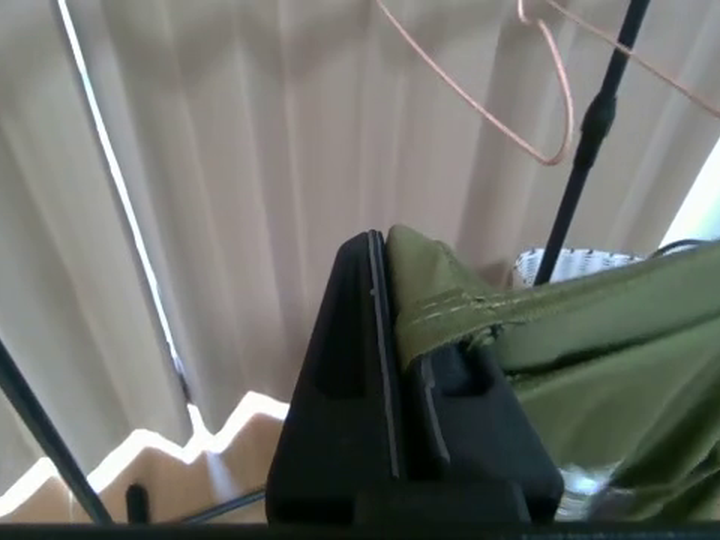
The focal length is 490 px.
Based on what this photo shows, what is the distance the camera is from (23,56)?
1.852ft

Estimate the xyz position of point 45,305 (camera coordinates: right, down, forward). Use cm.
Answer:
(-51.6, 5.7, 78.0)

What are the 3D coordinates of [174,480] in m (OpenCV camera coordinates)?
(-0.399, 0.453, 1.034)

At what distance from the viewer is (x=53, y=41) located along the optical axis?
558 mm

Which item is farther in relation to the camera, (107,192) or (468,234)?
(468,234)

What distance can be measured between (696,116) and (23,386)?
140.4cm

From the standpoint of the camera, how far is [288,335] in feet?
3.345

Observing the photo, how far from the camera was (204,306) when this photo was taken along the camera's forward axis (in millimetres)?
898

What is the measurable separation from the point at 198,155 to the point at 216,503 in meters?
0.716

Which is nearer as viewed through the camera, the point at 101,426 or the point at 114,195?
the point at 114,195

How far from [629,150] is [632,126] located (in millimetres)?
65

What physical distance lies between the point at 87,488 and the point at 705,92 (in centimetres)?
141.3

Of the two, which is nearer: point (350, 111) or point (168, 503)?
point (350, 111)

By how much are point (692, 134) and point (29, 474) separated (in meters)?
1.696

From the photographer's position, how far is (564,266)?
0.965 metres

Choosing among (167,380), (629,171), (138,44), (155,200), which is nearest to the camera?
(138,44)

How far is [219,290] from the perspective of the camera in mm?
893

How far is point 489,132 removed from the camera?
90.8 cm

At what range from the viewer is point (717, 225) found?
131.5cm

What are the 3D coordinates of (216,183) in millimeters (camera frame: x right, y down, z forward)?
(-227, -137, 763)

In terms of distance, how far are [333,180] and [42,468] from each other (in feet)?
2.834

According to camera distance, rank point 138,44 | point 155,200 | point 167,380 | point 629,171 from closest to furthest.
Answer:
point 138,44, point 155,200, point 167,380, point 629,171

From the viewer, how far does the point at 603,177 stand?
114.9 cm
